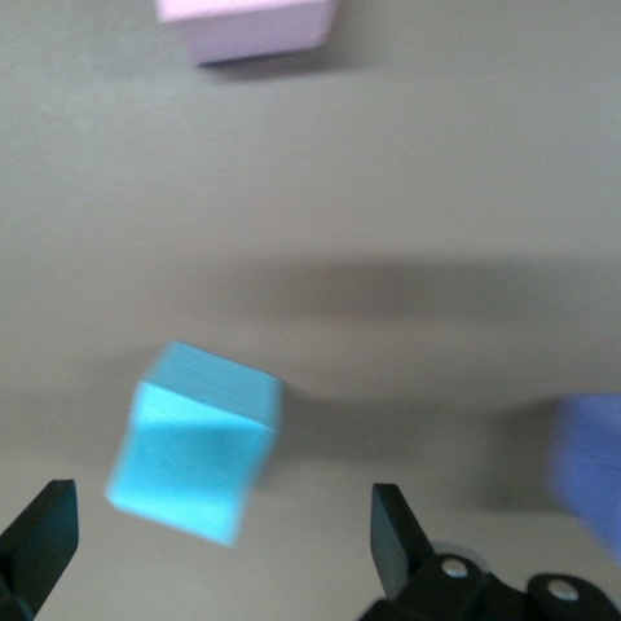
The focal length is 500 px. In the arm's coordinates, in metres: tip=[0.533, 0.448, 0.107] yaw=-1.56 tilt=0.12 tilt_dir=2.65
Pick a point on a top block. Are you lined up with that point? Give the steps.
Top block: at (220, 29)
Spot straight below the gripper: (243, 419)
Offset right in the image ≈ -0.008 m
Offset up in the image ≈ 0.159 m
Image right, in the arm's axes = (cos(yaw), sin(yaw)) = (cos(-1.56), sin(-1.56)) = (0.011, -1.000)
Image up, in the arm's axes = (-sin(yaw), cos(yaw)) = (1.000, 0.011)
Move = offset right × image right + offset up × image up = -0.008 × (0.011, -1.000) + 0.159 × (1.000, 0.011) = (0.159, 0.010) m
Target = tip + move = (0.533, 0.448) + (0.159, 0.010) = (0.692, 0.458) m
Length of the move = √(0.159² + 0.010²) = 0.159 m
Lined up (within 0.02 m)? 0.159 ≥ 0.02, so no
